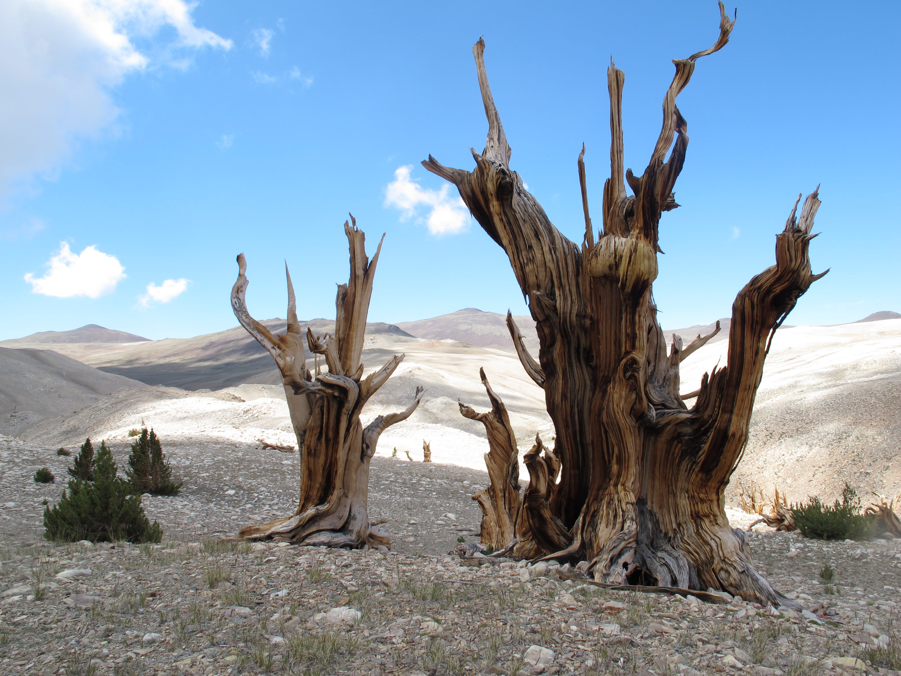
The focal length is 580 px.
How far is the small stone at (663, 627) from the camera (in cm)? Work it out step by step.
Edge pixels: (648, 625), (676, 630)
True span ≈ 16.9 cm
Apparent span = √((676 − 648)² + (630 − 625)²) = 28 px
Depth = focal length × true span / apparent span = 580 × 16.9 / 28 = 350.1 cm
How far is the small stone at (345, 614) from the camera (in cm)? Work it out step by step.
Edge pixels: (325, 615), (361, 616)
True span ≈ 21.9 cm
Apparent span = √((361 − 325)² + (616 − 615)²) = 36 px
Depth = focal length × true span / apparent span = 580 × 21.9 / 36 = 352.8 cm
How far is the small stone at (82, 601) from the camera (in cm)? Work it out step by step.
Edge pixels: (65, 598), (98, 602)
True span ≈ 20.8 cm
Apparent span = √((98 − 65)² + (602 − 598)²) = 33 px
Depth = focal length × true span / apparent span = 580 × 20.8 / 33 = 365.6 cm
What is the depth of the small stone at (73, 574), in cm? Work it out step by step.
Edge pixels: (55, 576), (92, 571)
True span ≈ 26.4 cm
Apparent span = √((92 − 55)² + (576 − 571)²) = 37 px
Depth = focal length × true span / apparent span = 580 × 26.4 / 37 = 413.8 cm
